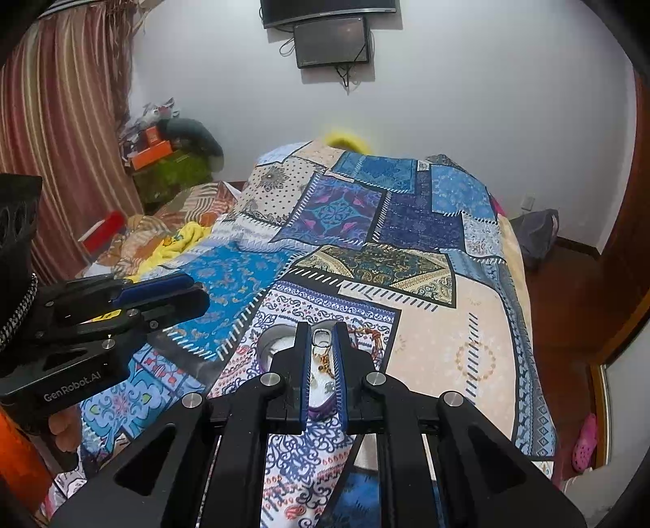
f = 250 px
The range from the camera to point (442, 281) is 33 cm.
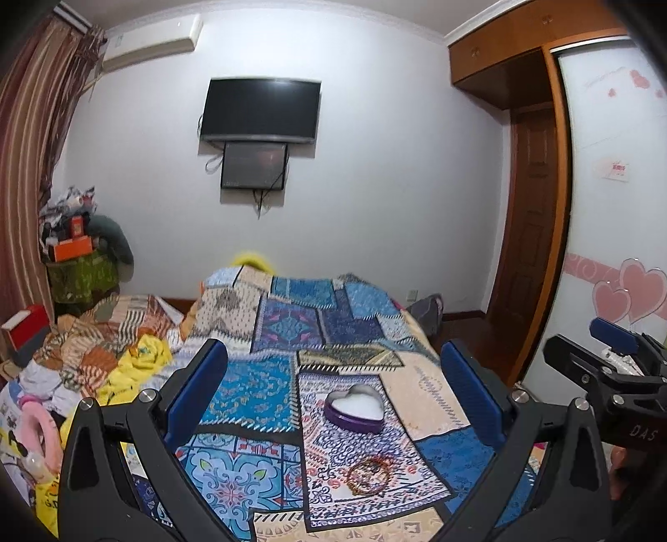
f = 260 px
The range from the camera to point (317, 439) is 32 cm.
